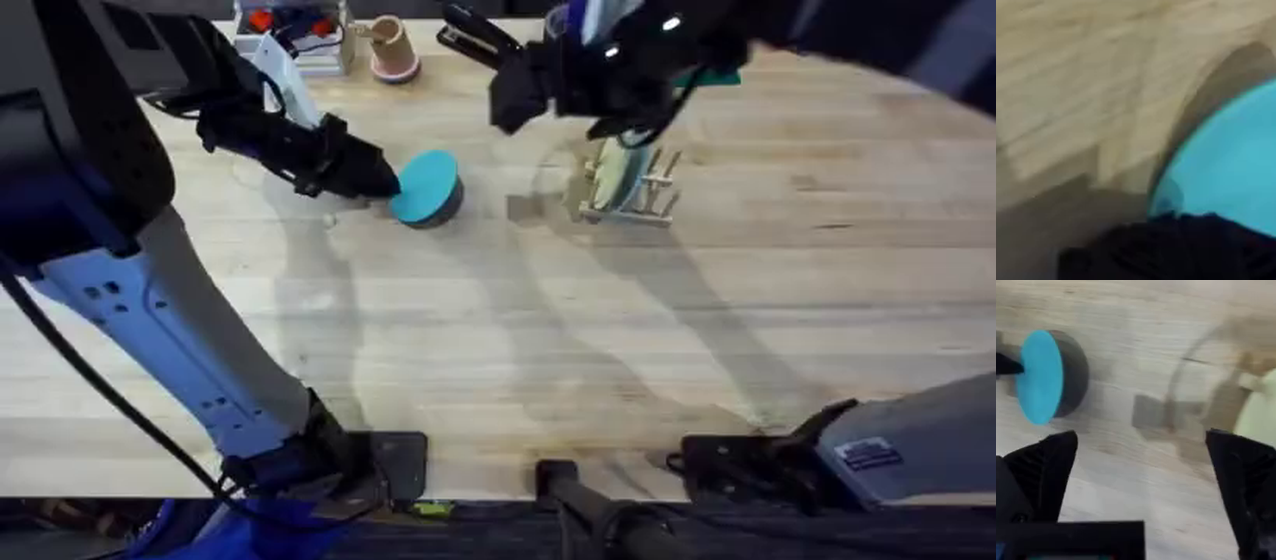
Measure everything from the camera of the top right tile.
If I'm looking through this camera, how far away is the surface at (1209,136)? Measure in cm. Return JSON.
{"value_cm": 21}
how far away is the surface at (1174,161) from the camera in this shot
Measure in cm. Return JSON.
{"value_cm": 20}
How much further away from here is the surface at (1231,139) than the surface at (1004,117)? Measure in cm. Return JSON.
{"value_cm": 7}
